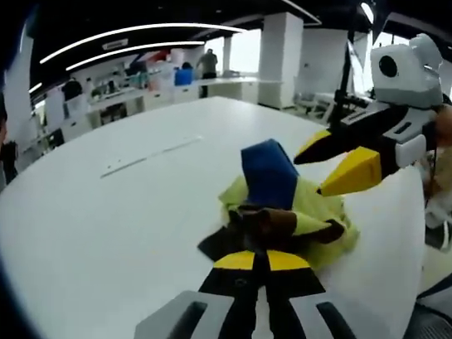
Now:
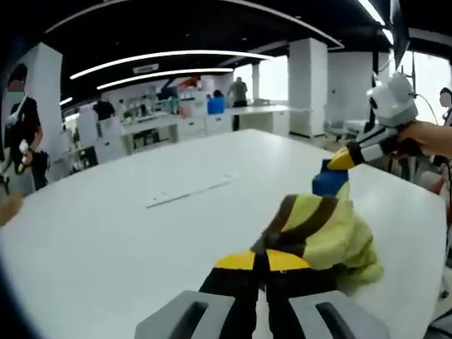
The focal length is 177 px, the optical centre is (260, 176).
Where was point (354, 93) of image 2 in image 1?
[328, 67]
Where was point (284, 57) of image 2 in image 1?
[258, 30]
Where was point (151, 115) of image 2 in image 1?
[119, 91]
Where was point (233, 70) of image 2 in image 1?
[204, 43]
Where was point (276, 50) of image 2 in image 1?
[250, 23]
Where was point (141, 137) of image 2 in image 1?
[109, 114]
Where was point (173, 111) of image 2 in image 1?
[141, 86]
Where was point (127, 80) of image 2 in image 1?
[96, 58]
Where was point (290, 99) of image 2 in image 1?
[261, 71]
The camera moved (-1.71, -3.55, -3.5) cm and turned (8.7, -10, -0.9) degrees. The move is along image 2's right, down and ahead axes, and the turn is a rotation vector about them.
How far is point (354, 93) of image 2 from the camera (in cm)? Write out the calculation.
Match in image 1: (328, 67)
Lens distortion: too large to triangulate
Estimated depth: about 389.7 cm
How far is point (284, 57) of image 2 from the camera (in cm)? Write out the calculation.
Match in image 1: (258, 30)
Lens distortion: too large to triangulate
Estimated depth: about 462.7 cm
